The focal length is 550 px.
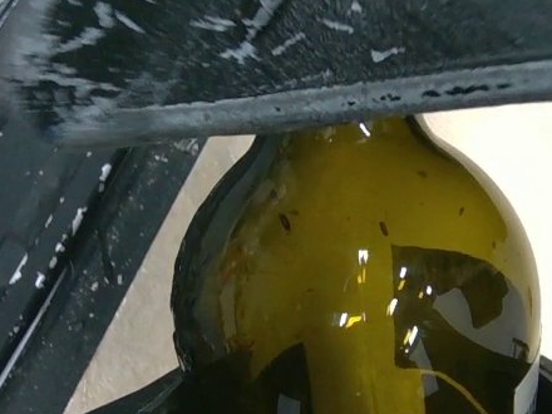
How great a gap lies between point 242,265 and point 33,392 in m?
0.16

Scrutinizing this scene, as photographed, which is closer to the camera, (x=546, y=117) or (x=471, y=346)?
(x=471, y=346)

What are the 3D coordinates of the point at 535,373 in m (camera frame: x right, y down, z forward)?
(0.048, 0.031, 0.094)

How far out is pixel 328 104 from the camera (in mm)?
64

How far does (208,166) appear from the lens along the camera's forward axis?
234 mm

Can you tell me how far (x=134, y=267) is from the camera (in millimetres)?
228

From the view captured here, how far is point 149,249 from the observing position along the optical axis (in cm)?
22.8

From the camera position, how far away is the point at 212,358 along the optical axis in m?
0.09

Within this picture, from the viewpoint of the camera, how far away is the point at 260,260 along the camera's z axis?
0.09 meters

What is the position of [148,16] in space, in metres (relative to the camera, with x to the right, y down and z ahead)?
(-0.014, -0.022, 0.066)

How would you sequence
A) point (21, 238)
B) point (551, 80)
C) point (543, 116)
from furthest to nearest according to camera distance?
point (543, 116) > point (21, 238) > point (551, 80)

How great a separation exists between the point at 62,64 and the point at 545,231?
0.761 ft

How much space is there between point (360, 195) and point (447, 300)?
2.1 cm

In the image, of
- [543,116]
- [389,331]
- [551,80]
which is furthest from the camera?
[543,116]

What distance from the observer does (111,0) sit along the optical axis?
2.62 inches

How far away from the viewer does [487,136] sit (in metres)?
0.25

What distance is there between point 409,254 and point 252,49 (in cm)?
3.8

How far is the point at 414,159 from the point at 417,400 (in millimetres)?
38

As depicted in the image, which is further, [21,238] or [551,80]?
[21,238]

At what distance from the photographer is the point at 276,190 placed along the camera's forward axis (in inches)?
3.48

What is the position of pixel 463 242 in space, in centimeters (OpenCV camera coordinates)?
(3.0, 0.6, 8.3)

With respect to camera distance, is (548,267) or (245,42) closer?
(245,42)

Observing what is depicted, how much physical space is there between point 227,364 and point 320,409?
18 millimetres
